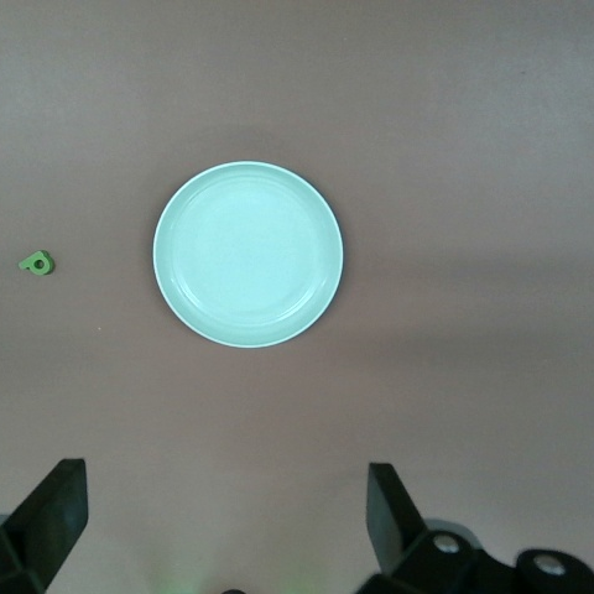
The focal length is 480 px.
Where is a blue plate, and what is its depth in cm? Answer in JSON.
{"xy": [248, 248], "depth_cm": 51.8}
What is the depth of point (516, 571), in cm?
9.9
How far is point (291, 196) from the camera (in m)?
0.497
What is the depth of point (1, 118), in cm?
48.8
